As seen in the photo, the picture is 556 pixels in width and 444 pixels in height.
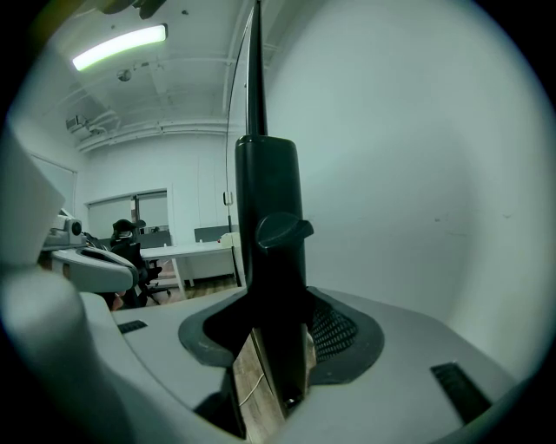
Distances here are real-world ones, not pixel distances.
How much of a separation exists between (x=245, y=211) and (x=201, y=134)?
3.014m

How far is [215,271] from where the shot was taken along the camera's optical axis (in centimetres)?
220.0

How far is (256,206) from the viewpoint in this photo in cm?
8.1

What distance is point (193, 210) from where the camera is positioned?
208.0 centimetres

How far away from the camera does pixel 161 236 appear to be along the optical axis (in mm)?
1799

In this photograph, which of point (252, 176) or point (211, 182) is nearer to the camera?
point (252, 176)

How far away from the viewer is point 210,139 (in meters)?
2.154

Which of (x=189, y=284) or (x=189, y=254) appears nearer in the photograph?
(x=189, y=254)

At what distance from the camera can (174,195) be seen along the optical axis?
6.353ft

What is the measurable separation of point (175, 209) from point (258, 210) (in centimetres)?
260.1

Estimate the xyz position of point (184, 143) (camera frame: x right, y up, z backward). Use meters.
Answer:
(-1.800, 1.485, -1.962)

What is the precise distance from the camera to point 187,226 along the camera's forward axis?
6.660 ft

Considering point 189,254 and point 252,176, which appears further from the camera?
point 189,254

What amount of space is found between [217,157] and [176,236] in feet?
5.342

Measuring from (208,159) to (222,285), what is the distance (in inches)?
90.96

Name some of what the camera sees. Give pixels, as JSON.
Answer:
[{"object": "knob", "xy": [282, 230]}]

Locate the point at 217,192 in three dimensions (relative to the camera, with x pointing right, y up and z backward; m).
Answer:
(-1.129, 0.521, -2.248)

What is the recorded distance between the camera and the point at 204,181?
84.68 inches
